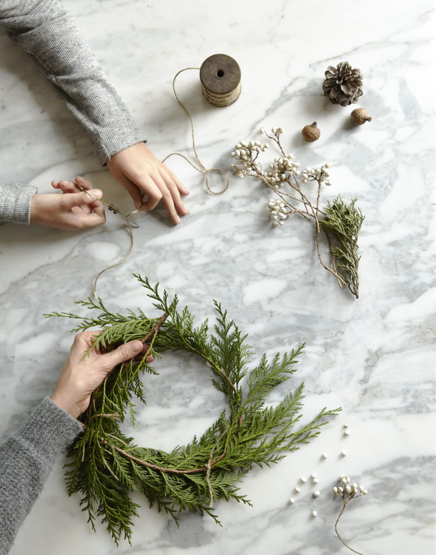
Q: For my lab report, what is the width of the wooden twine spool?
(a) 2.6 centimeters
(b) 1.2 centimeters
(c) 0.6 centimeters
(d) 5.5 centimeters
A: d
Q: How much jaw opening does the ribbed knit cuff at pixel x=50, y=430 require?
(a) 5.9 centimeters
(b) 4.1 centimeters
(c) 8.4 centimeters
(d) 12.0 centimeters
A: c
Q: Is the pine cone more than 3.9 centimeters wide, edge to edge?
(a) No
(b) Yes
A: b
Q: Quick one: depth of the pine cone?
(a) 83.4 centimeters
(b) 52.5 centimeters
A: a
